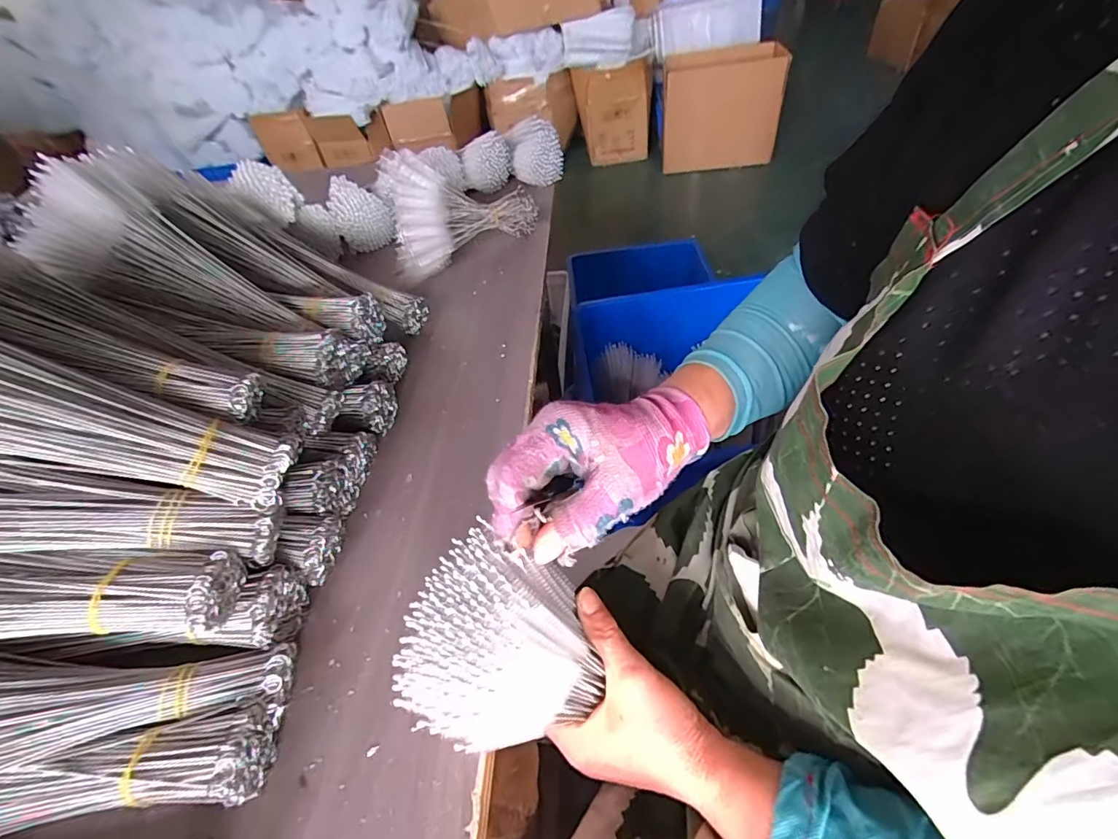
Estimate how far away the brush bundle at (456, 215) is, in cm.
67.5
